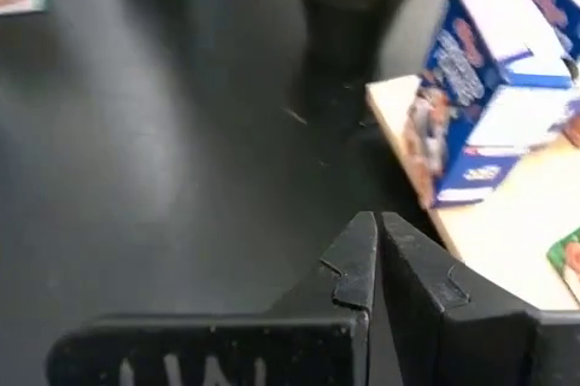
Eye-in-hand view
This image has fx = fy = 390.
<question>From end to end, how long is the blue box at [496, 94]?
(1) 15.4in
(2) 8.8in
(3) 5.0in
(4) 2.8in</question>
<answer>3</answer>
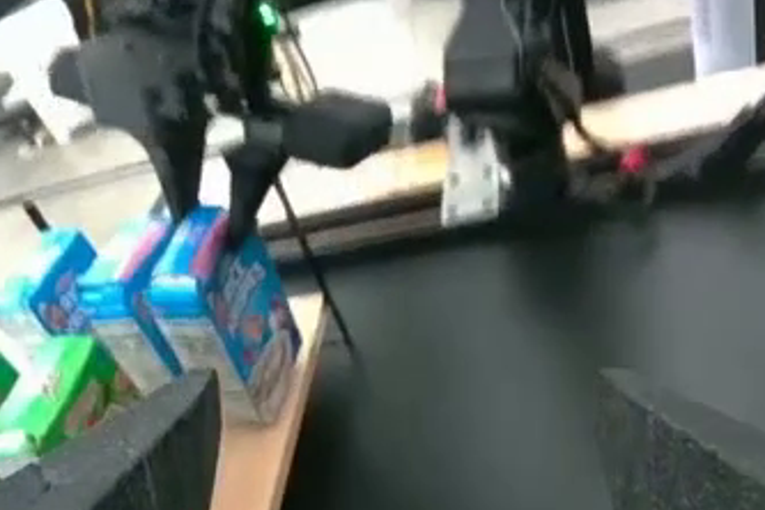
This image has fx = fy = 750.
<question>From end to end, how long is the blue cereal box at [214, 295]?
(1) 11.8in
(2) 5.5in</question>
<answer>2</answer>
